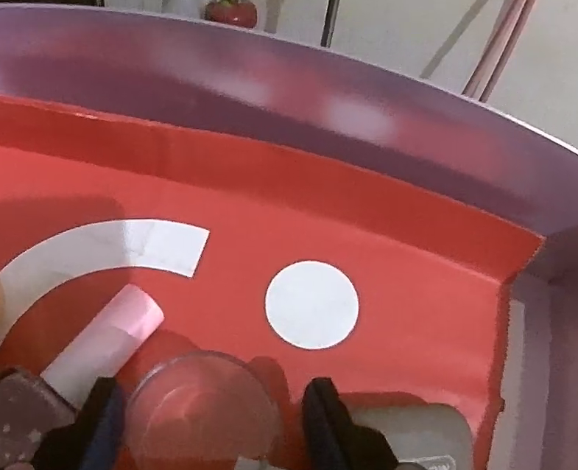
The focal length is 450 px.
camera to the point at 259,67 distance pls
Reply in plain English.
The point at 259,67 sits 136 mm from the camera.

the camera and the point at 537,434 less than 80 mm apart? Write 1 for yes and 0 for no.
0

Which has more distance from the camera: the point at 436,317 or the point at 191,40? Reply in plain English.
Seen from the camera, of the point at 191,40 and the point at 436,317 the further one is the point at 436,317.

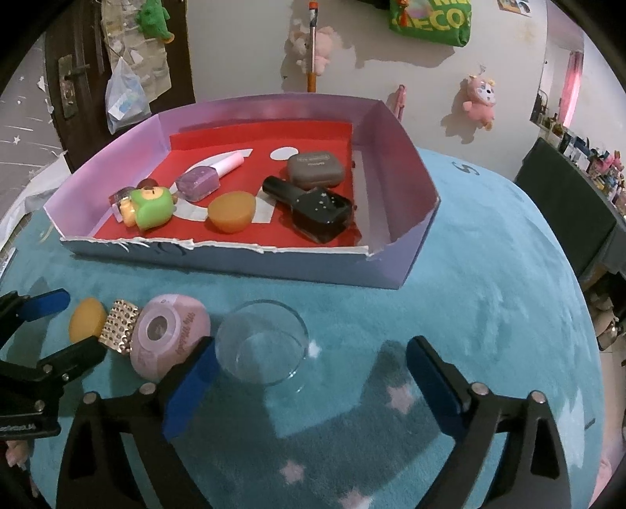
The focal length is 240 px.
camera to the point at 245,181 distance pls
Reply in plain English.
The point at 245,181 sits 219 mm from the camera.

the camera and the point at 189,147 less than 200 mm apart? Write 1 for yes and 0 for no.
0

Which has more distance from the camera: the point at 324,369 or the point at 362,123? Reply in plain English.
Seen from the camera, of the point at 362,123 and the point at 324,369 the further one is the point at 362,123.

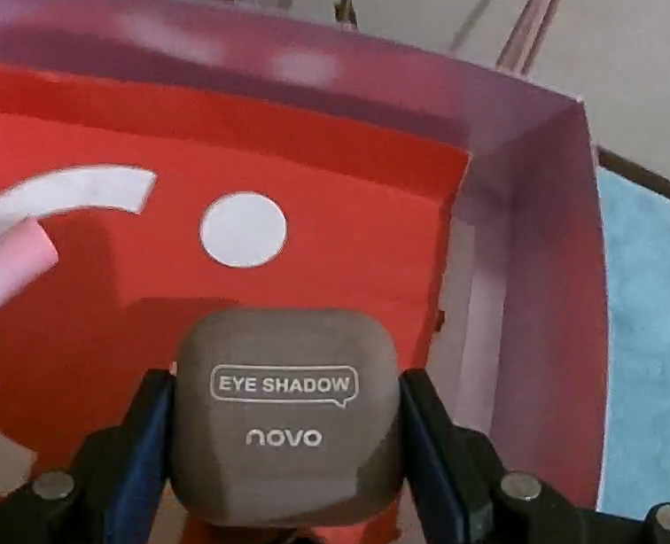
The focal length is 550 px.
camera to the point at 95,277 distance pls
Reply in plain English.
The point at 95,277 sits 189 mm from the camera.

the camera and the point at 484,51 less than 2000 mm apart? Write 1 for yes and 0 for no.
1

Which has more distance from the camera: the point at 71,439 or the point at 81,171? Reply in plain English.
Seen from the camera, of the point at 81,171 and the point at 71,439 the further one is the point at 81,171.

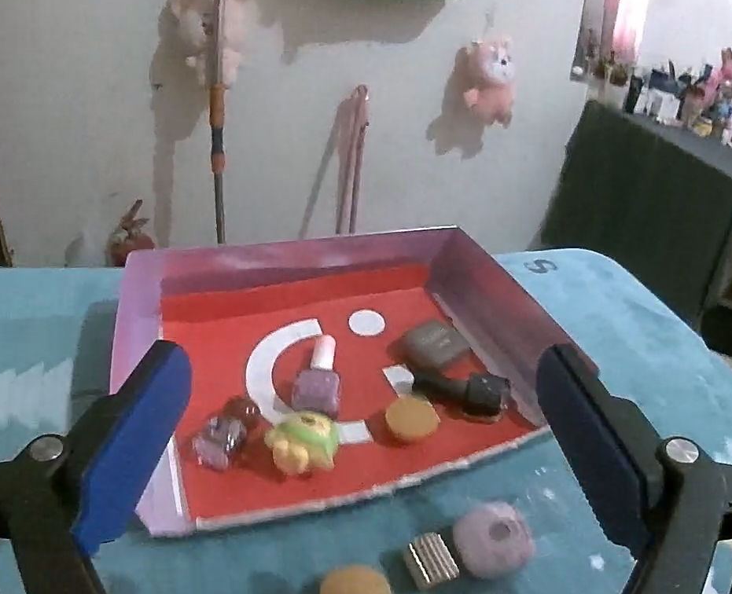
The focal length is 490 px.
camera to the point at 42,100 distance pls
Reply in plain English.
The point at 42,100 sits 991 mm from the camera.

the camera and the point at 499,188 less than 2900 mm apart? Write 1 for yes and 0 for no.
1

Which has more distance from the camera: the point at 291,427 or the point at 445,194? Reply in plain English.
Seen from the camera, of the point at 445,194 and the point at 291,427 the further one is the point at 445,194.

